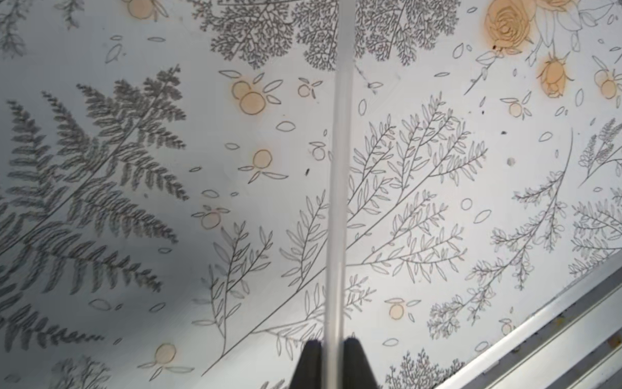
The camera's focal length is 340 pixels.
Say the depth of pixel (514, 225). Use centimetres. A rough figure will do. 18
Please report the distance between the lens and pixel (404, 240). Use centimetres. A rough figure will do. 17
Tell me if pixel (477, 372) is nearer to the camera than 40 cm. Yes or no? yes
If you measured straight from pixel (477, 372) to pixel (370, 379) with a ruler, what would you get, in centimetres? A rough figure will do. 14
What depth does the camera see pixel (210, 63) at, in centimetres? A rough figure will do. 15
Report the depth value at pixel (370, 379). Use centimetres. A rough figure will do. 8
